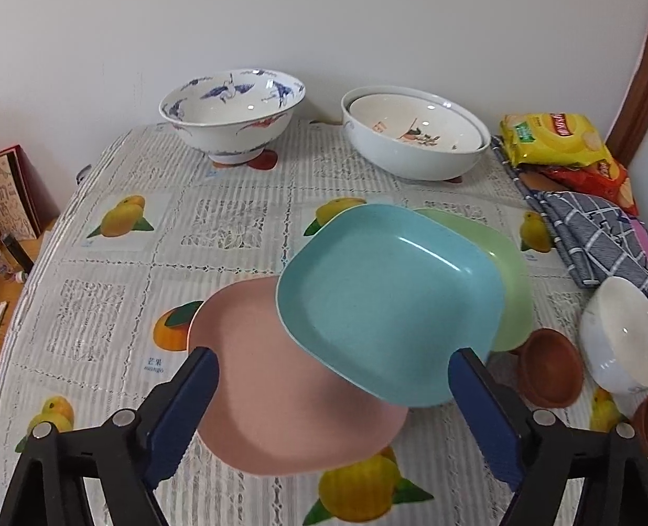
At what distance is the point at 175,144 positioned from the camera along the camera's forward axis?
1.336 feet

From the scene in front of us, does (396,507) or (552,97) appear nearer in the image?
(396,507)

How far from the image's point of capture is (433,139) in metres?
0.427

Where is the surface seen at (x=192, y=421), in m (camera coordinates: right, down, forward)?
(-0.040, 0.047, 0.082)

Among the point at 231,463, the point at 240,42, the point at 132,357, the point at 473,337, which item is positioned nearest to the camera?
the point at 231,463

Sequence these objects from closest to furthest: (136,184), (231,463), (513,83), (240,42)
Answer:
1. (231,463)
2. (136,184)
3. (240,42)
4. (513,83)

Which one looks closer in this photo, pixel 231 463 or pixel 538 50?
pixel 231 463

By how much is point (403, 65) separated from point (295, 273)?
390 millimetres

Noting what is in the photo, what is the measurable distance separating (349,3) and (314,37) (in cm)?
7.3

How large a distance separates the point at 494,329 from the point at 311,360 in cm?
12.9

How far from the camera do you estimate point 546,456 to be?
0.167ft

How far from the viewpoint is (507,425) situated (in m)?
0.064

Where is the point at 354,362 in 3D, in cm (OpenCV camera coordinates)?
(1.9, 6.2, 19.4)

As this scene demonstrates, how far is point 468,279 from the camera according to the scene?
8.75 inches

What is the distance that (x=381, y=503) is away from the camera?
166 mm

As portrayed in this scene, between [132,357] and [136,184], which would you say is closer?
[132,357]

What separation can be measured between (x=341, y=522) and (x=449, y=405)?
0.383ft

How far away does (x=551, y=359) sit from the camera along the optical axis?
0.216 metres

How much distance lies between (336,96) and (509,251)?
341mm

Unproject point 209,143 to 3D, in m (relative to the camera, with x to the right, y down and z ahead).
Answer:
(-0.125, -0.129, 0.317)

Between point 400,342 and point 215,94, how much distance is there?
40.7 cm

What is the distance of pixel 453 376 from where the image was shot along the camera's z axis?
0.101 metres

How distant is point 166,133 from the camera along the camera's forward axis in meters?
0.427
